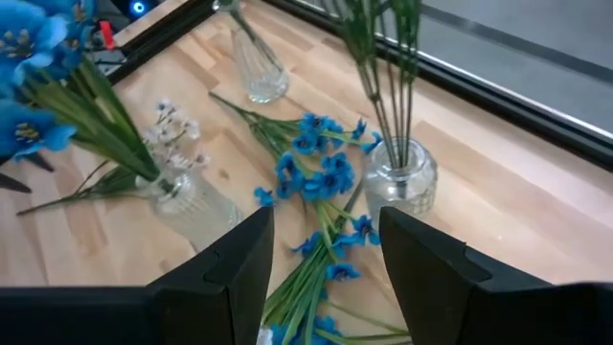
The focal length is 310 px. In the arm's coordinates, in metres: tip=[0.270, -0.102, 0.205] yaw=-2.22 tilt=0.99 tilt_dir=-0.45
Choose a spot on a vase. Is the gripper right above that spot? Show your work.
Vase: at (264, 80)
Going straight down, the gripper lands at: (382, 318)
Offset right in the picture ≈ -0.120 m
Offset up in the picture ≈ 0.317 m
Picture right, in the arm's axes = (cos(yaw), sin(yaw)) = (cos(-2.22), sin(-2.22)) = (-0.605, -0.797)
Picture up, in the arm's axes = (-sin(yaw), cos(yaw)) = (0.797, -0.605)
Move = offset right × picture right + offset up × picture up = -0.120 × (-0.605, -0.797) + 0.317 × (0.797, -0.605) = (0.325, -0.096) m
New position = tip + move = (0.270, -0.102) + (0.325, -0.096) = (0.595, -0.198) m
Distance to move = √(0.325² + (-0.096)²) = 0.339 m
Lined up (within 0.02 m)? 0.339 ≥ 0.02, so no
